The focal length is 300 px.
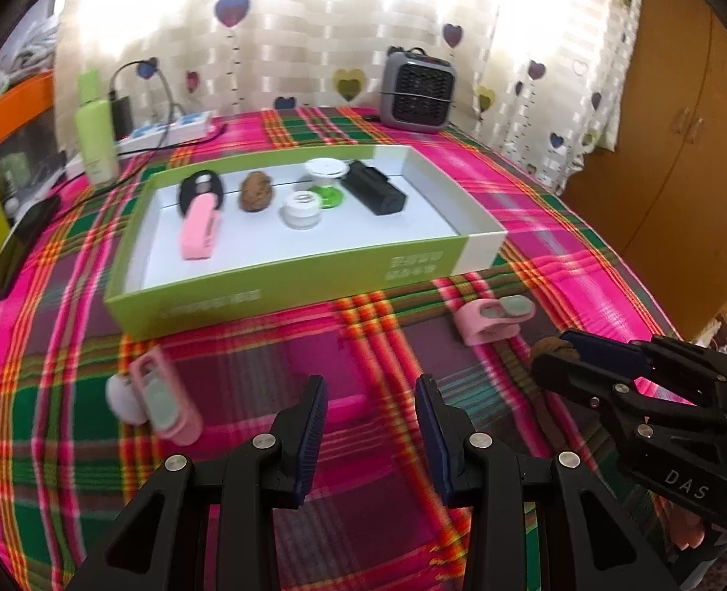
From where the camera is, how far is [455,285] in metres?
0.190

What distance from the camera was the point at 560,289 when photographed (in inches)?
8.09

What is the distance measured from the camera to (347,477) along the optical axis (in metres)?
0.107

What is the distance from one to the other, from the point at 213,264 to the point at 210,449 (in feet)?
0.379

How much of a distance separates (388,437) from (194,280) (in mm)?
111

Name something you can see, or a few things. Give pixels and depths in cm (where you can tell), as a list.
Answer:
- phone [14, 248]
- black case [374, 194]: 22.8 cm
- grey heater [418, 92]: 37.3 cm
- black fob [201, 189]: 19.3 cm
- power strip [168, 130]: 30.9 cm
- walnut [549, 348]: 12.7 cm

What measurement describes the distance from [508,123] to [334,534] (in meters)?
0.856

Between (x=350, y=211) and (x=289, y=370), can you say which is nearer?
(x=289, y=370)

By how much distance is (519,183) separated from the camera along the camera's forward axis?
1.144 ft

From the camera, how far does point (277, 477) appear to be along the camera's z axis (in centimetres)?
6.6

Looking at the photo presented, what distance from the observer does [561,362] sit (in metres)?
0.113

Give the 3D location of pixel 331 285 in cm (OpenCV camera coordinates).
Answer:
(-1.7, -0.5, 15.9)

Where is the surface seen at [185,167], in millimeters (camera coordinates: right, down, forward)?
(-146, -106, 199)

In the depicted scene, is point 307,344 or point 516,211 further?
point 516,211

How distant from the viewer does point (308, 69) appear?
44.4 cm

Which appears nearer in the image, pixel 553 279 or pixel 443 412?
pixel 443 412

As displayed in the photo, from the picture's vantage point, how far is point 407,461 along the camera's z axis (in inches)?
4.51

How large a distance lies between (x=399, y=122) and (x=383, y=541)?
484 millimetres
